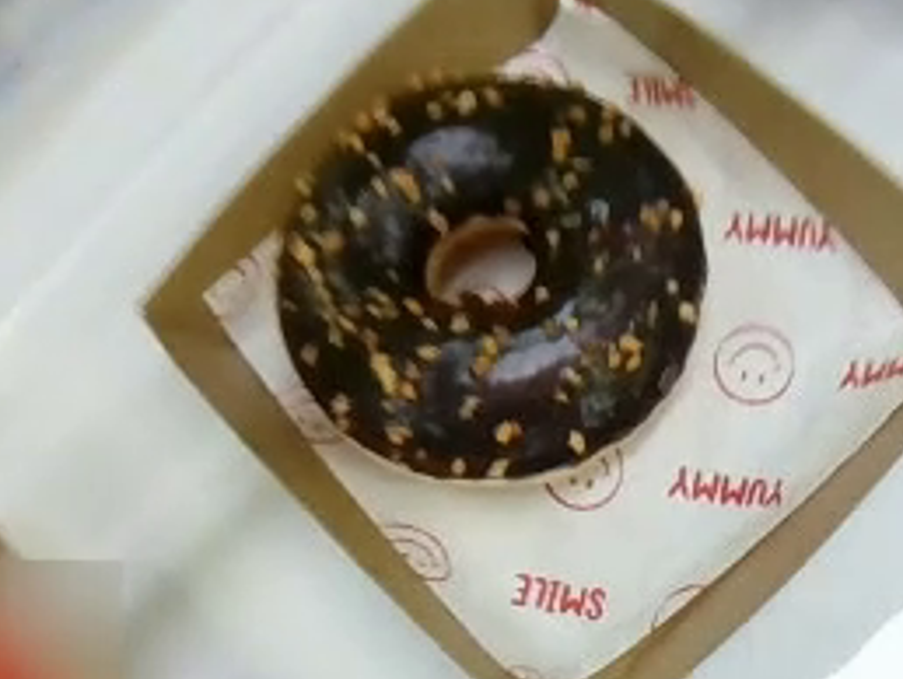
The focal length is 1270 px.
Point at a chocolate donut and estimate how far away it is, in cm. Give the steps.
Pixel: (477, 386)
Endpoints: (281, 278), (705, 278)
Size in pixels = 705 − 281 = 424 px
Actual size ≈ 8.9 cm
Distance from the camera = focal length × actual size / size in pixels = 1270 × 8.9 / 424 = 26.7 cm
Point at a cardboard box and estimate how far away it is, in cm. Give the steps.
Pixel: (488, 12)
Endpoints: (330, 94), (814, 550)
Size in pixels = √((814 − 330)² + (550 − 94)²) = 665 px
Actual size ≈ 14.7 cm
Distance from the camera = focal length × actual size / size in pixels = 1270 × 14.7 / 665 = 28.1 cm
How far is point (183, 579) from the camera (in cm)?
30.0
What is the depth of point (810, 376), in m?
0.27
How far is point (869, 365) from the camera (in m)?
0.26
